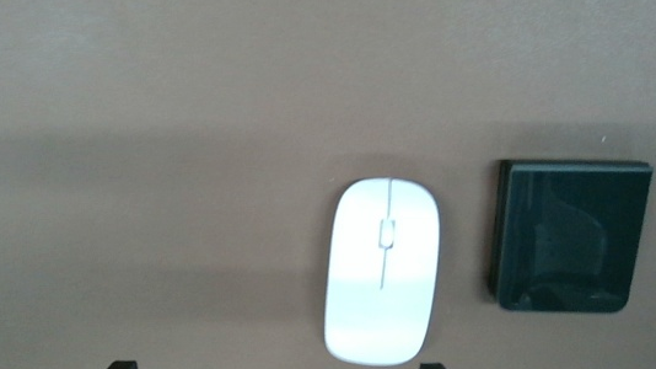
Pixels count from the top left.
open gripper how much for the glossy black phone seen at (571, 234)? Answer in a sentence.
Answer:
It measures about 7.4 cm.
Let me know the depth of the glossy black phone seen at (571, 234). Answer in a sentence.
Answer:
It's 24.9 cm away.
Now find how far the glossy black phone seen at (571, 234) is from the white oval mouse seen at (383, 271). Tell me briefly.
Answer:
About 10.1 cm apart.
